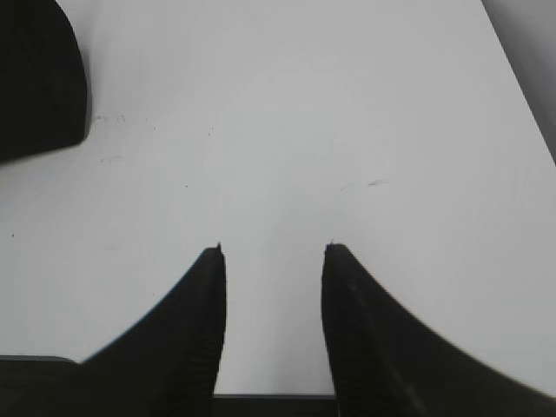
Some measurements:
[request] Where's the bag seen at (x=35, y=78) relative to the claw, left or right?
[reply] left
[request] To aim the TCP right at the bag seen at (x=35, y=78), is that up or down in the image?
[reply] up
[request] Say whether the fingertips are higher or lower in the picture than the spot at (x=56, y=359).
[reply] higher
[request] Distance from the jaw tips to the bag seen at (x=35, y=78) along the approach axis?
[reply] 0.270 m
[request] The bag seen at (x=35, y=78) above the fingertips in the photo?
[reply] yes
